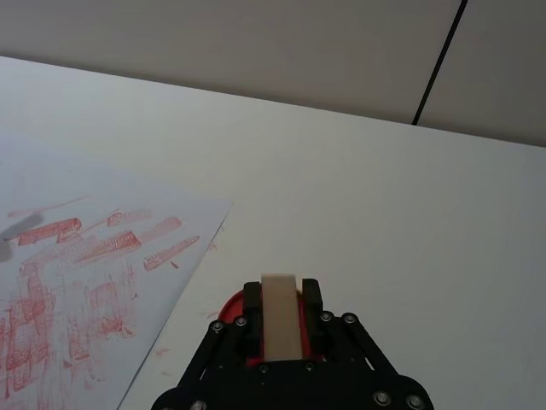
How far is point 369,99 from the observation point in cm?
33.5

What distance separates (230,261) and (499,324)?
180mm

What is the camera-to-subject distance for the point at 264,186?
0.945 feet

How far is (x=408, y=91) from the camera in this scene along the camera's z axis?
1.044 feet

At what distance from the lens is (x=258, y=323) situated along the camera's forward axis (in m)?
0.15

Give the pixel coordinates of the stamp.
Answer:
[281,315]

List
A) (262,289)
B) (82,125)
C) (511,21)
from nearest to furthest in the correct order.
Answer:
(262,289), (511,21), (82,125)

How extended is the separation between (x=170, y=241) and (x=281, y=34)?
8.30 inches

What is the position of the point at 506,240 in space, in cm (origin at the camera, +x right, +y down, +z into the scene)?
(18.2, 2.7, 25.7)

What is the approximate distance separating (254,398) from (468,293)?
0.621ft

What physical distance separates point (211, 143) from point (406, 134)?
0.19m

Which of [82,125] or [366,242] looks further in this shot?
[82,125]

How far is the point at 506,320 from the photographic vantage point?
214 millimetres

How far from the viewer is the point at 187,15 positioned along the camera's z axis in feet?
1.04

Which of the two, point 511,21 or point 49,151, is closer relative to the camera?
point 511,21

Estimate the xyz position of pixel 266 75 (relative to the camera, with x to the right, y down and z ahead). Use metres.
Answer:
(-0.004, -0.133, 0.345)

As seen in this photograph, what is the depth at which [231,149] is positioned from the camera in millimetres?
314

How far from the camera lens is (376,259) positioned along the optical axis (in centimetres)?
24.5
